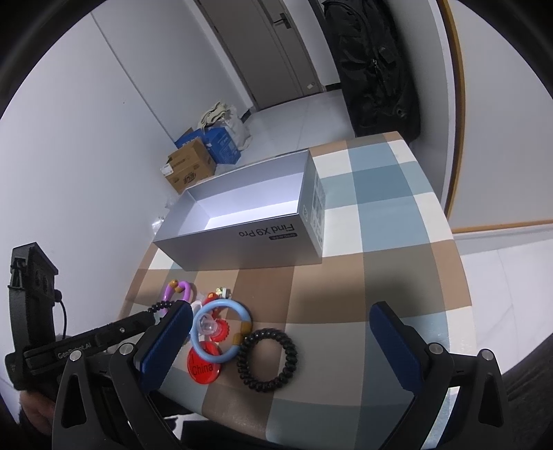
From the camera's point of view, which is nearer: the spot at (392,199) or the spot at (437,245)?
the spot at (437,245)
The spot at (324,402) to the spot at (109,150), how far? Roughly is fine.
1.29m
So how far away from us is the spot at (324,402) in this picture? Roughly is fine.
0.11m
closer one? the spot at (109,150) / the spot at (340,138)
the spot at (109,150)
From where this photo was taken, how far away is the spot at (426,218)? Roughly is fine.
0.17m
